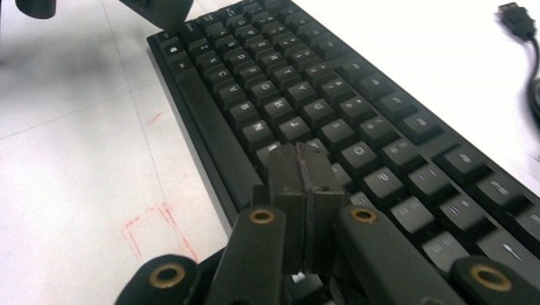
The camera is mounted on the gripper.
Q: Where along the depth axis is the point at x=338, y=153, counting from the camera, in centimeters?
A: 15.6
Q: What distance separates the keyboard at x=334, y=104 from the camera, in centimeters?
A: 17.9
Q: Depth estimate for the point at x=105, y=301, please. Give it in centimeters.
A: 13.9
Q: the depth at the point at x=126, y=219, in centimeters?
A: 16.5
